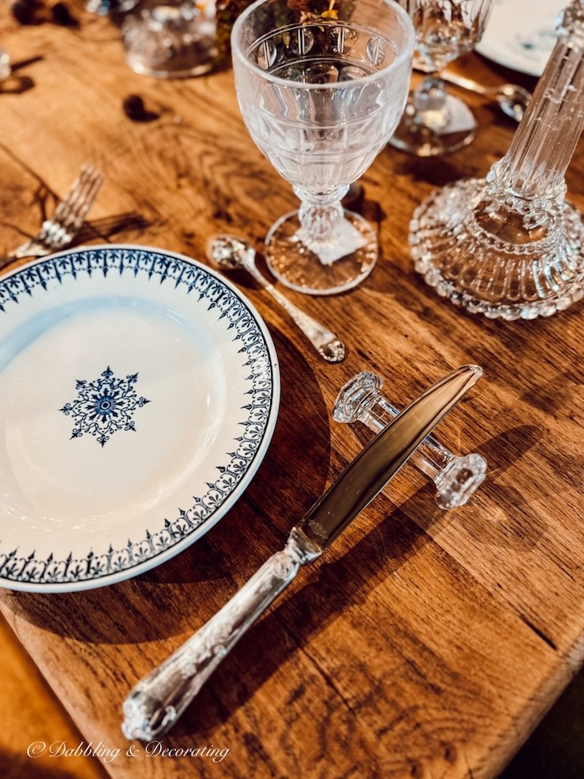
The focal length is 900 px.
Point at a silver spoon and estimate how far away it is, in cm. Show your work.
Position in the image: (247, 260)
Edge pixels: (214, 237), (343, 358)
Size in pixels = sqrt((343 - 214)^2 + (358 - 237)^2) = 177 px
Physical size ≈ 10.5 cm
Distance = focal length * physical size / size in pixels = 900 * 10.5 / 177 = 53.4 cm
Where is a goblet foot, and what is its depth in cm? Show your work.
Position in the image: (321, 264)
Edge pixels: (265, 256), (377, 254)
Size in pixels = sqrt((377 - 265)^2 + (256 - 254)^2) = 112 px
Physical size ≈ 6.7 cm
Distance = focal length * physical size / size in pixels = 900 * 6.7 / 112 = 53.8 cm
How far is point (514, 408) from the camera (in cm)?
47.6
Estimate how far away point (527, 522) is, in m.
0.440
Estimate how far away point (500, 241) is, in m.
0.510
